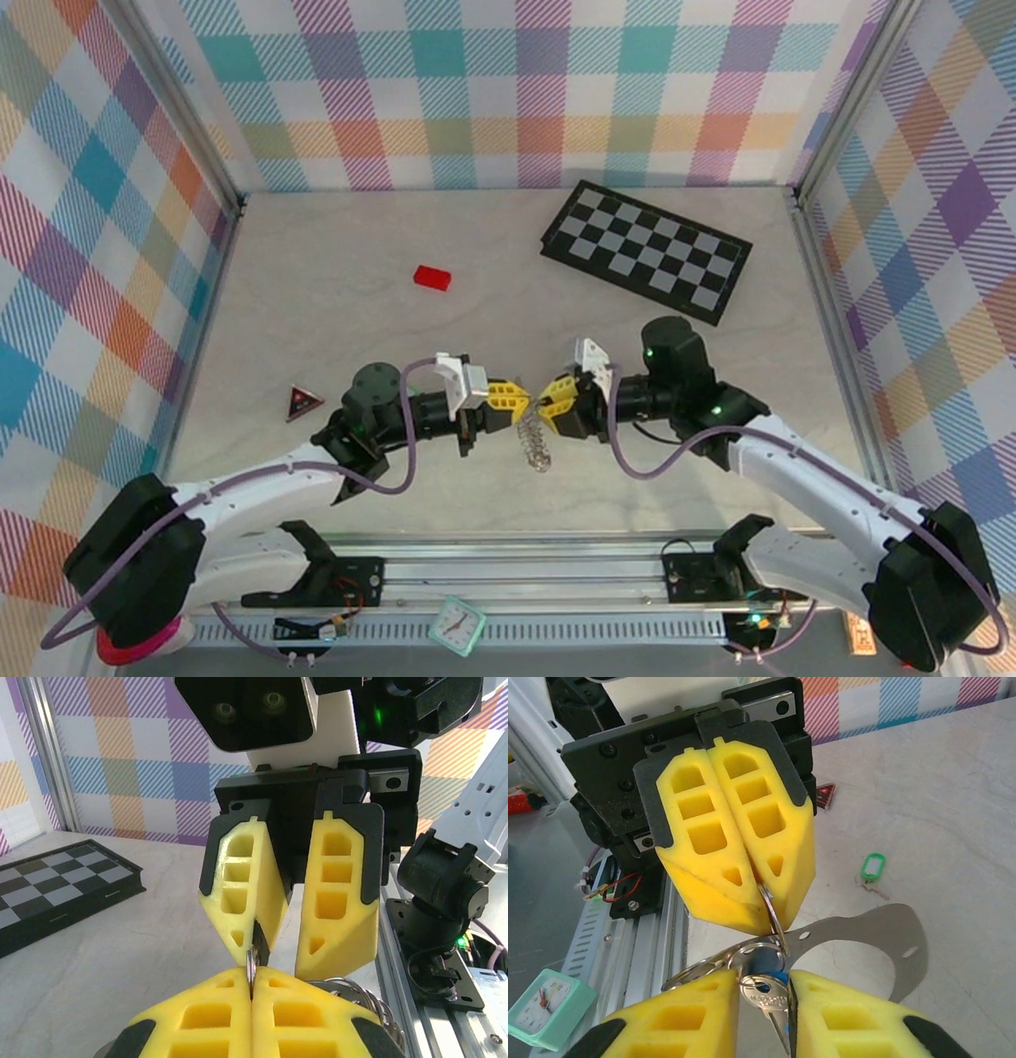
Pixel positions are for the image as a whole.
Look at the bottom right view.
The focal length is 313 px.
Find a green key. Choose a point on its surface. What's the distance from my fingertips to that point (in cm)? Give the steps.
Where the fingertips would meet: pixel (763, 986), depth ≈ 9.3 cm
Green key: pixel (872, 867), depth ≈ 37.6 cm
Ahead = object depth − fingertip depth = 37.6 − 9.3 = 28.3 cm
Right of the fingertips ≈ 13.7 cm
Down from the fingertips ≈ -3.6 cm
Total distance = √(ahead² + right² + down²) = √(28.3² + 13.7² + (-3.6)²) = 31.6 cm
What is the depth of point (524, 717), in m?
0.327
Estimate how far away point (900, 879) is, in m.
0.362
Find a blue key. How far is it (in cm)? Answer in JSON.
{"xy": [782, 977], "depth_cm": 10.0}
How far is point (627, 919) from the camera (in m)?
0.401
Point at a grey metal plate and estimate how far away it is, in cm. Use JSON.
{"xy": [889, 939], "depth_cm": 31.2}
